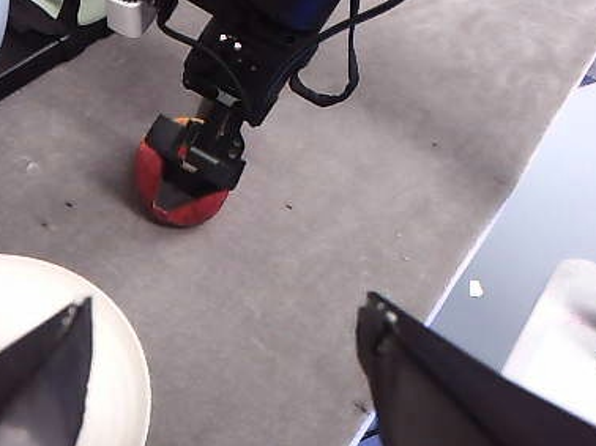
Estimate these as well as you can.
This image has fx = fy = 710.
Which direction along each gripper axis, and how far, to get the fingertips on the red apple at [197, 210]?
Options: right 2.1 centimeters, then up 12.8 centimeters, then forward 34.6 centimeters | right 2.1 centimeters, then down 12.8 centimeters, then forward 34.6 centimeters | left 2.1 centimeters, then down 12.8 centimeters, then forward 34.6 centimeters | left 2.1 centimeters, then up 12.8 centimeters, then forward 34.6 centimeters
left 2.1 centimeters, then down 12.8 centimeters, then forward 34.6 centimeters
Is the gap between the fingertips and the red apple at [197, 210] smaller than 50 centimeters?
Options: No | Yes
Yes
